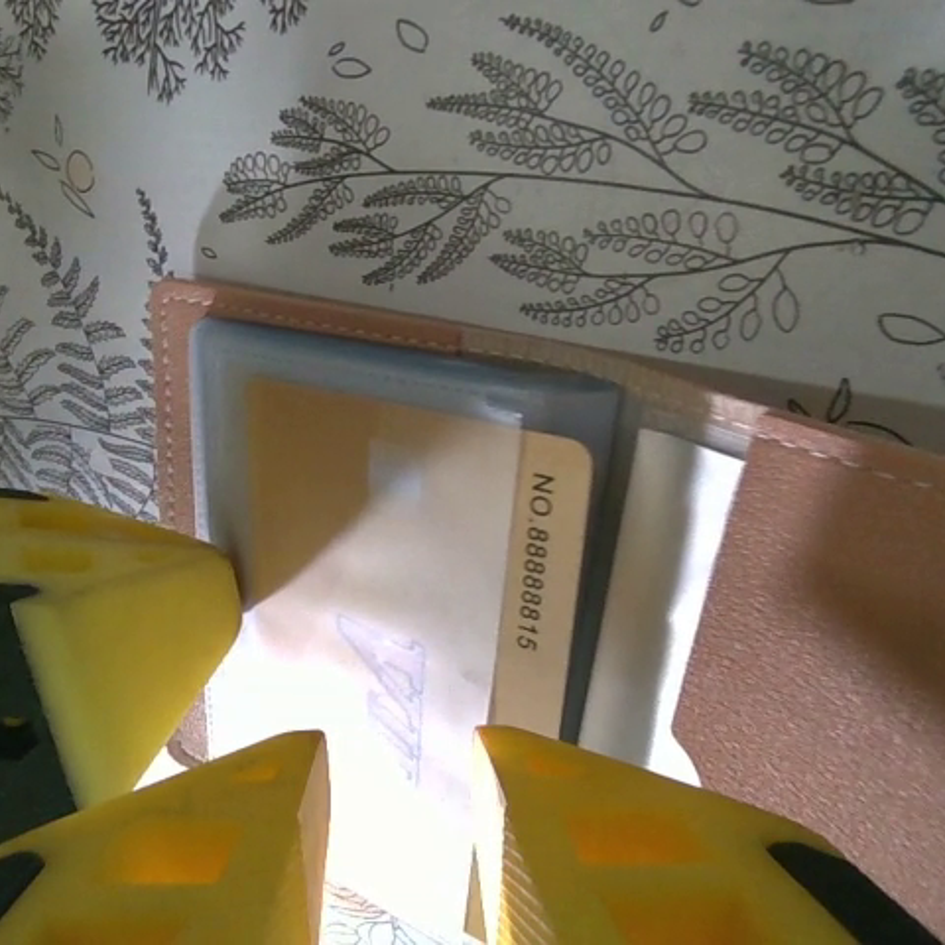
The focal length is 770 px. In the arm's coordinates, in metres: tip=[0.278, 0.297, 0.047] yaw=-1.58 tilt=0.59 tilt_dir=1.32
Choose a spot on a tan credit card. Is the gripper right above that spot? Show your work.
Tan credit card: at (406, 552)
Going straight down, the gripper lands at: (476, 684)
Offset right in the image ≈ -0.011 m
Offset up in the image ≈ 0.018 m
Image right, in the arm's axes = (cos(yaw), sin(yaw)) = (cos(-1.58), sin(-1.58)) = (-0.009, -1.000)
Image up, in the arm's axes = (-sin(yaw), cos(yaw)) = (1.000, -0.009)
Move = offset right × image right + offset up × image up = -0.011 × (-0.009, -1.000) + 0.018 × (1.000, -0.009) = (0.018, 0.011) m
Target = tip + move = (0.278, 0.297) + (0.018, 0.011) = (0.296, 0.308) m
Length of the move = √(0.018² + 0.011²) = 0.021 m
Lined up (within 0.02 m)? 0.021 ≥ 0.02, so no
